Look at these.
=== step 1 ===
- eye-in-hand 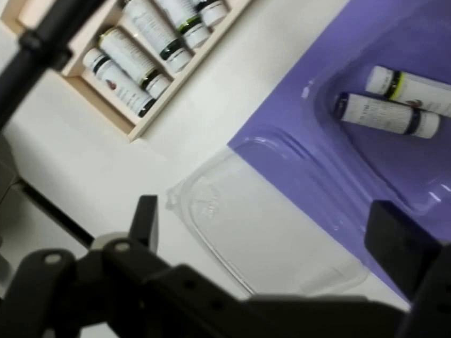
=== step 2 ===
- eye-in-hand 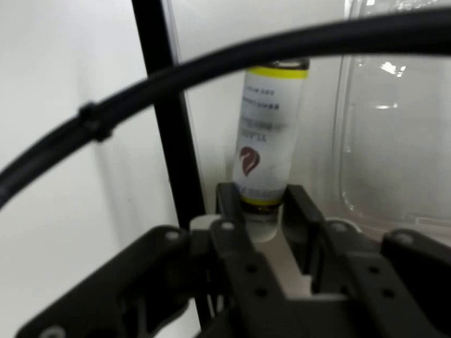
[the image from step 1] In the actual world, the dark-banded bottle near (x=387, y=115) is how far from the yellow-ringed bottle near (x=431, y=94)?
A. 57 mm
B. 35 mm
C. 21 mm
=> B.
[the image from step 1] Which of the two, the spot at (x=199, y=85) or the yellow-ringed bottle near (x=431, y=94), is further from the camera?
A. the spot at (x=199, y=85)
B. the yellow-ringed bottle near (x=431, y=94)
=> A.
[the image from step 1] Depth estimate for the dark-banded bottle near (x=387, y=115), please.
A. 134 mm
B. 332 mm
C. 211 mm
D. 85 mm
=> B.
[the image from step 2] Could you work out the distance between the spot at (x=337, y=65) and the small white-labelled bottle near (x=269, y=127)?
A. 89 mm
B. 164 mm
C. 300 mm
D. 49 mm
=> A.
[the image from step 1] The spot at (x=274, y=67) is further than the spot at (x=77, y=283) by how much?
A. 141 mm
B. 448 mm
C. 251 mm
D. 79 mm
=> C.
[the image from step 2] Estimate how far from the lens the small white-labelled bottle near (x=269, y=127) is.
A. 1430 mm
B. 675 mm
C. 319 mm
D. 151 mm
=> D.
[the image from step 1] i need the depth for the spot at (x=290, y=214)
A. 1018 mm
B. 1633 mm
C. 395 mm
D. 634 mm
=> C.
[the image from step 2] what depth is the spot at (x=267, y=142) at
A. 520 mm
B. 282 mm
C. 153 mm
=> C.
